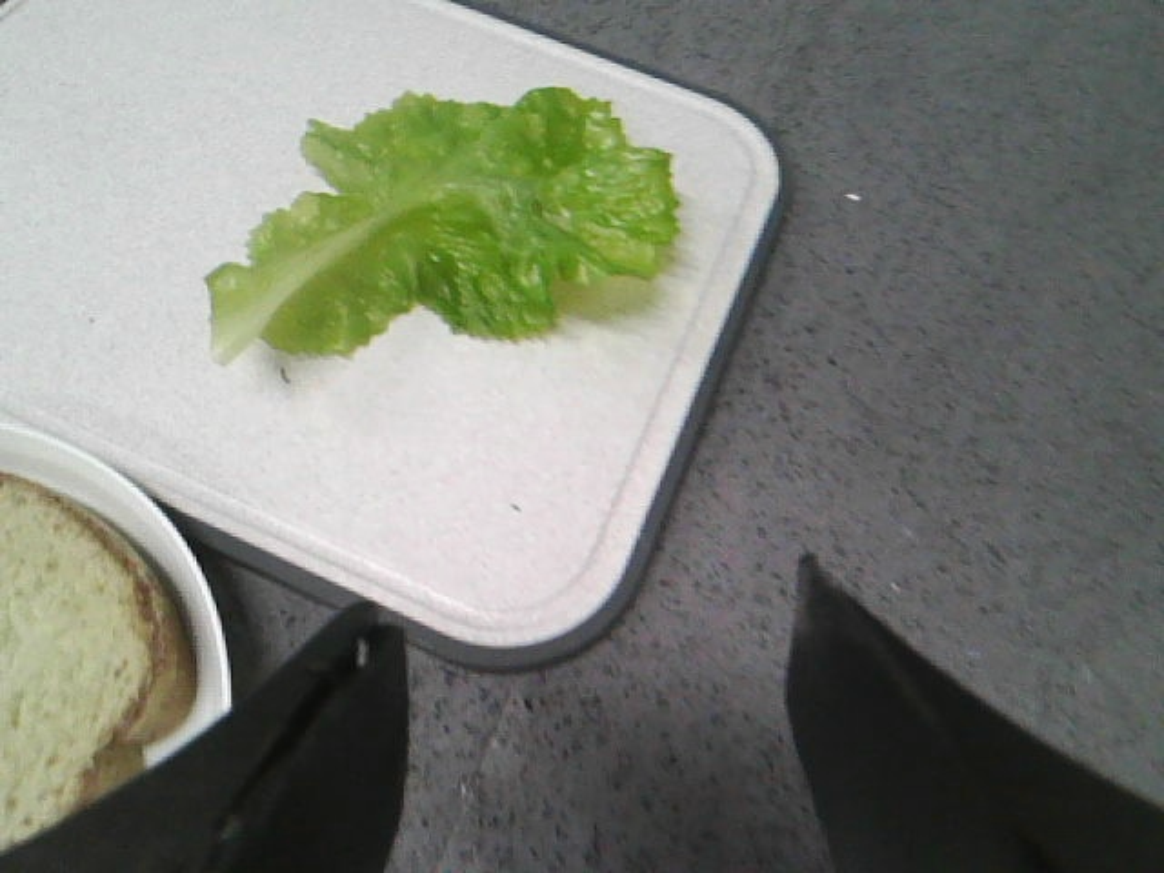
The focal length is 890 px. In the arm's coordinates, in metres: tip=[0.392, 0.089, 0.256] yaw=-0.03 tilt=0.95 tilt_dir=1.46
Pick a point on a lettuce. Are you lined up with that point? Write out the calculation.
Lettuce: pixel (455, 219)
Spot straight below the gripper: (549, 834)
Gap right in the image ≈ -0.033 m
Gap up in the image ≈ 0.181 m
Image right, in the arm's axes = (cos(yaw), sin(yaw)) = (cos(-0.03), sin(-0.03)) = (1.000, -0.030)
Image up, in the arm's axes = (-sin(yaw), cos(yaw)) = (0.030, 1.000)
Move = gap right · image right + gap up · image up = -0.033 · (1.000, -0.030) + 0.181 · (0.030, 1.000) = (-0.028, 0.182) m
Target = tip + move = (0.392, 0.089) + (-0.028, 0.182) = (0.364, 0.271) m
Distance to move = √((-0.028)² + 0.182²) = 0.184 m
Lined up (within 0.02 m)? 0.184 ≥ 0.02, so no
